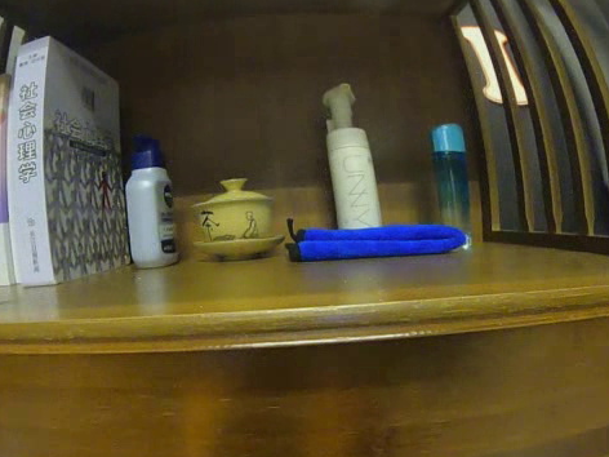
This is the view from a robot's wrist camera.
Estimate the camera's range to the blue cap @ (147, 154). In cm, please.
The blue cap @ (147, 154) sits about 37 centimeters away.
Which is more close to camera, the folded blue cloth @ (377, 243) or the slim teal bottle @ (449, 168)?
That's the folded blue cloth.
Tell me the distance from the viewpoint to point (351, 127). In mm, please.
Looks like 441 millimeters.
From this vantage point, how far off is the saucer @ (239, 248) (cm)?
About 37 centimeters from the camera.
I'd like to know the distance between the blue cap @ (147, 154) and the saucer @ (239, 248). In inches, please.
About 5 inches, straight-line.
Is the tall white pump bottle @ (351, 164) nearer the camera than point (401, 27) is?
yes
